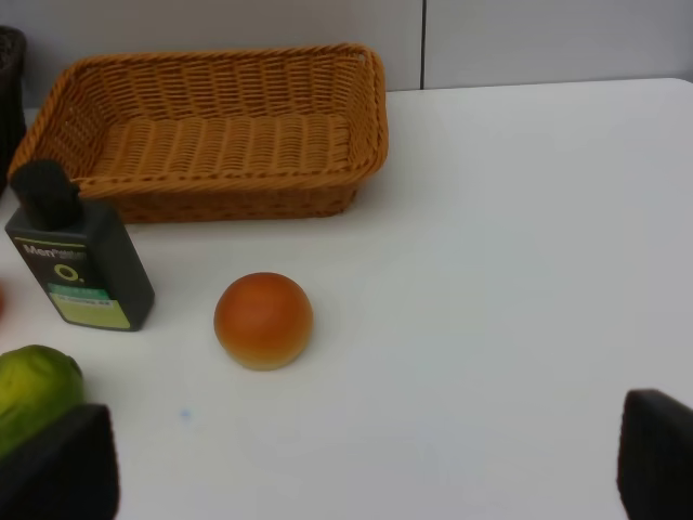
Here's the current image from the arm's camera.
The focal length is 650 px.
depth reading for pixel 118,230: 43 cm
pixel of the red-yellow fruit: 263,320
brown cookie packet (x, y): not in this picture
viewer distance to the pump bottle: 41 cm
3D dist pixel 462,456 to pixel 214,210: 27 cm
